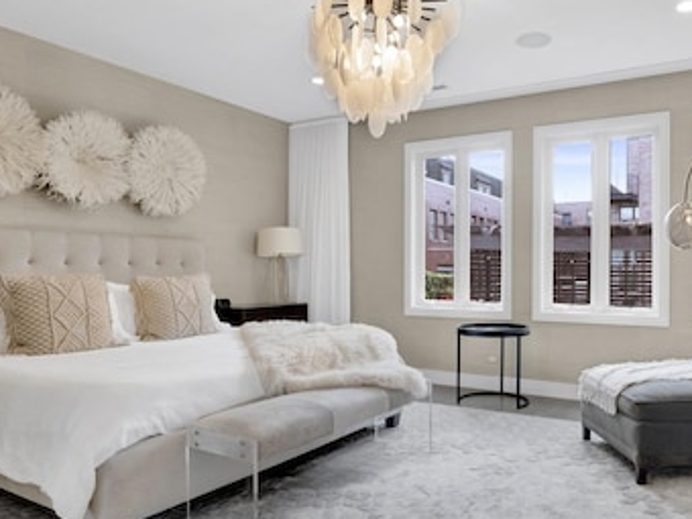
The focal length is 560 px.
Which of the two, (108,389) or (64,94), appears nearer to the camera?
(108,389)

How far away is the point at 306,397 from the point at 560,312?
2.71 m

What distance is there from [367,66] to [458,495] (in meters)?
2.15

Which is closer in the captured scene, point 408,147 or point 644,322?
point 644,322

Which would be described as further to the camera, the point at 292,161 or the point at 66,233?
the point at 292,161

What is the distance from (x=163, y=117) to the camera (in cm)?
510

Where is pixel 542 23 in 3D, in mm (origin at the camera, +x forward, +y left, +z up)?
(3427, -1264, 1504)

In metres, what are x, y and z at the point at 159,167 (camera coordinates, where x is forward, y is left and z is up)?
(4.90, 1.41, 0.72)

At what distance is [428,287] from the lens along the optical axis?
5.49 meters

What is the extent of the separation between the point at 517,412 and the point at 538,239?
1510 mm

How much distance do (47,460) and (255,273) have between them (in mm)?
3514

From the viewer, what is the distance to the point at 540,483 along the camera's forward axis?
8.92ft

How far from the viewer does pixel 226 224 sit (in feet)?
18.4

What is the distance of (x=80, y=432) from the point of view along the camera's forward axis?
2382 millimetres

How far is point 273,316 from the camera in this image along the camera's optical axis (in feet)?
18.1

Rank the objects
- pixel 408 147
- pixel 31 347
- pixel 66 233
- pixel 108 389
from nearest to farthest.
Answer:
pixel 108 389
pixel 31 347
pixel 66 233
pixel 408 147

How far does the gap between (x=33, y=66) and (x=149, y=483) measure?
125 inches

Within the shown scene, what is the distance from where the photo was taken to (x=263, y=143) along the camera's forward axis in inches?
234

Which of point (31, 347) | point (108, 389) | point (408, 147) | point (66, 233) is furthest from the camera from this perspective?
point (408, 147)

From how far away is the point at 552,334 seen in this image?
15.1 feet

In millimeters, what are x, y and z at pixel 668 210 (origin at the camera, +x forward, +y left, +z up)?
(3944, -2507, 382)

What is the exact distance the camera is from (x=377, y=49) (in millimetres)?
2770

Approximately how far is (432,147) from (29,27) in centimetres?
310
